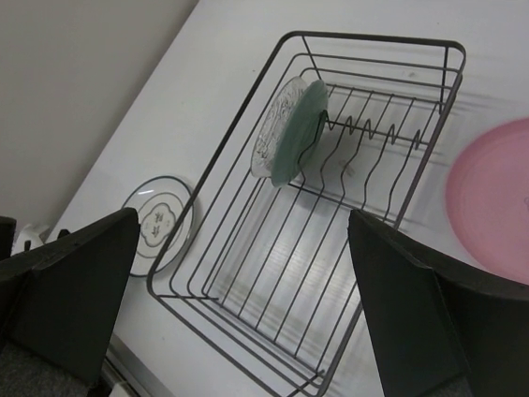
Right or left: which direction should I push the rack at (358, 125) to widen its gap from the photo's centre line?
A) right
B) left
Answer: A
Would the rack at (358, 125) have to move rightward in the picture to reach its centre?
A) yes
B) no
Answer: B
